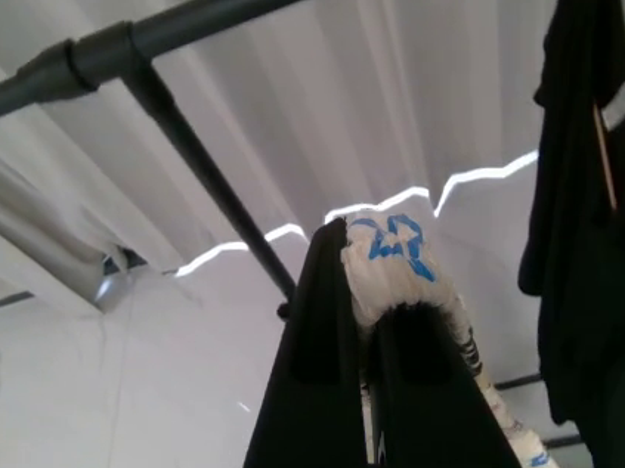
> Point <173, 126> is how far from the camera? Use a full sentence.
The camera sees point <173, 126> at a depth of 0.38m.
> Point <246, 362> is how far from the camera? Use a full sentence.
The camera sees point <246, 362> at a depth of 1.44m.
> Point <495, 92> is how far from the camera? Use a full sentence.
The camera sees point <495, 92> at a depth of 1.29m.
> Point <61, 202> is how far from the camera? Use a full sentence.
The camera sees point <61, 202> at a depth of 1.41m.
